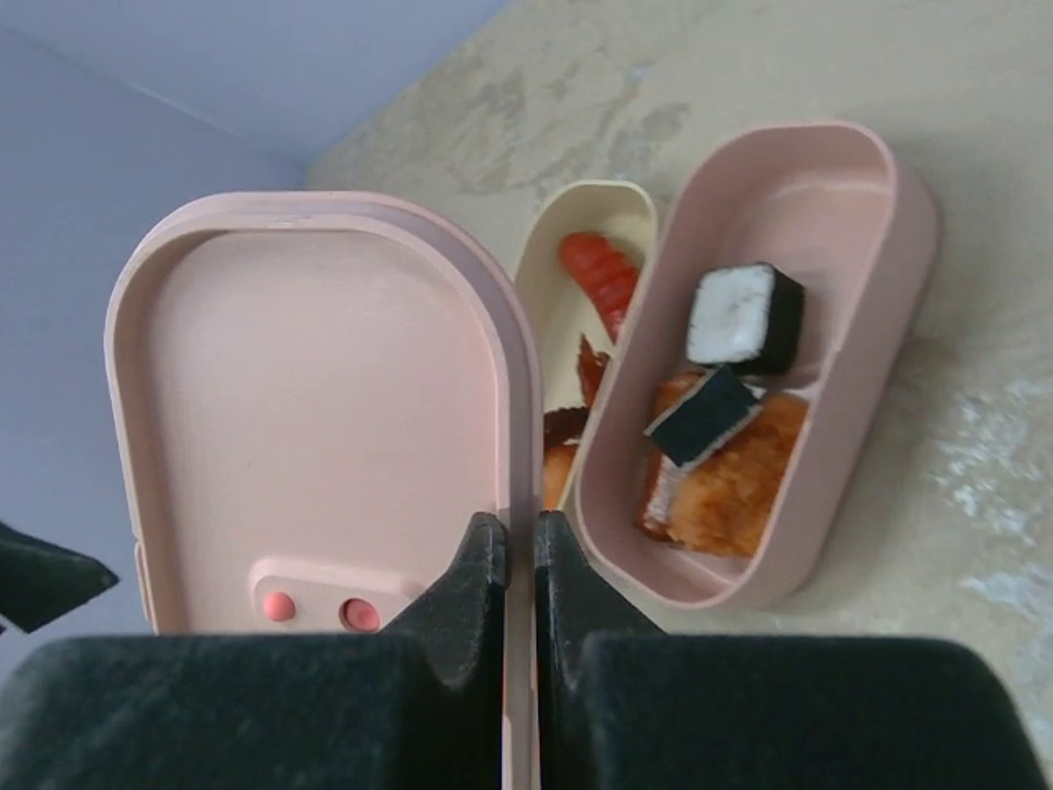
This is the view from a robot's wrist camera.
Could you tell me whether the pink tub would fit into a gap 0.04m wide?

No

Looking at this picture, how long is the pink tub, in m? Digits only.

0.190

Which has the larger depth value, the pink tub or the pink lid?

pink tub

